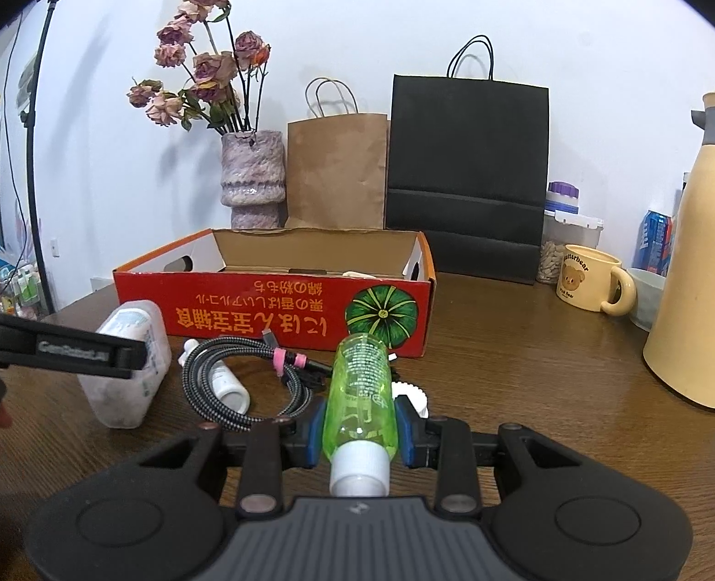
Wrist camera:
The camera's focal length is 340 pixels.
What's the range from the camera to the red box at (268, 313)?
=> 29.5 cm
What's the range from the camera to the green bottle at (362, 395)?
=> 12.6 cm
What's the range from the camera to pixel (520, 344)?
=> 32.0 cm
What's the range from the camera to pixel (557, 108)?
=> 50.1 cm
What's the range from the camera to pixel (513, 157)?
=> 46.5 cm
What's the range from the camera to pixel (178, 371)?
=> 26.1 cm
